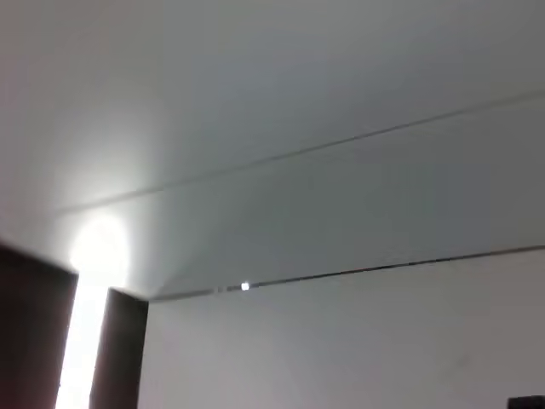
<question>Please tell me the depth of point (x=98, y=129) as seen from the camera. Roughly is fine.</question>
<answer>0.62 m</answer>
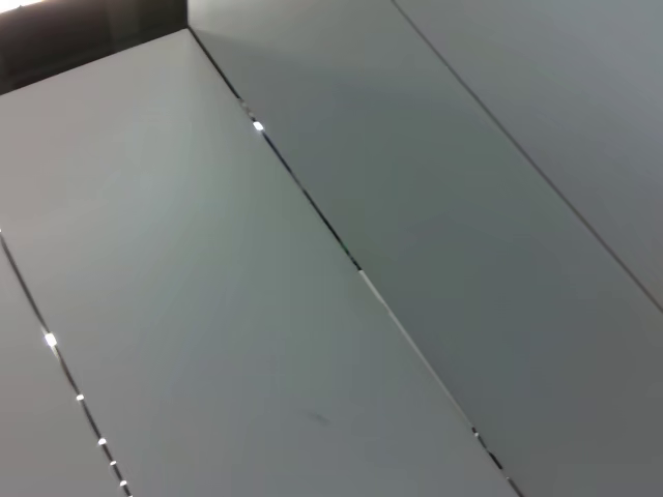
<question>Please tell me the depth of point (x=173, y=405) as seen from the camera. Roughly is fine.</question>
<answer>0.81 m</answer>
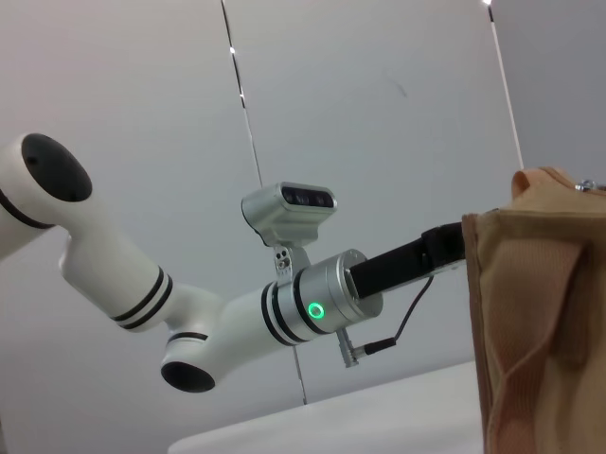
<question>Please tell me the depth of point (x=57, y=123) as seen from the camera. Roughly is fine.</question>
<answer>0.81 m</answer>
